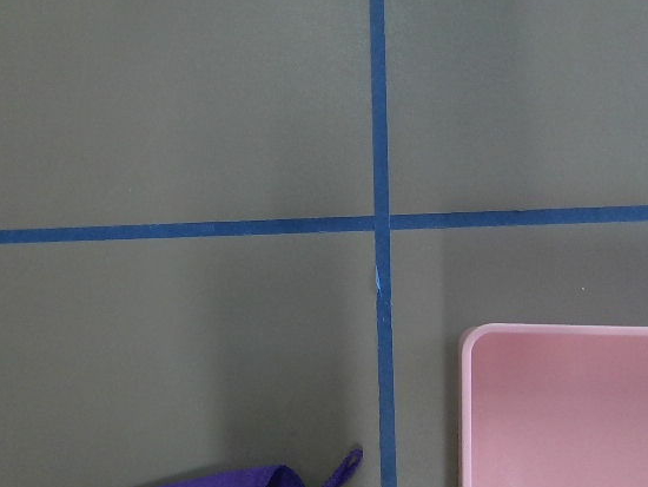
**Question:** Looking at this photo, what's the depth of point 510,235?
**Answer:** 35.3 centimeters

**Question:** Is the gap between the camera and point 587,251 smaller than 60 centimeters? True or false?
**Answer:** true

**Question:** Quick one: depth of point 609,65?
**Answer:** 35.0 centimeters

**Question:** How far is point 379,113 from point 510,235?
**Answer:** 11.9 centimeters

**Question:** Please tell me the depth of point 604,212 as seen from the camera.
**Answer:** 34.5 centimeters

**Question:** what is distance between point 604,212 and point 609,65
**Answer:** 9.7 centimeters

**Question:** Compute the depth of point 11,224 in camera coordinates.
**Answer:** 40.3 centimeters

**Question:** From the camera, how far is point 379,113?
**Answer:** 37.0 centimeters

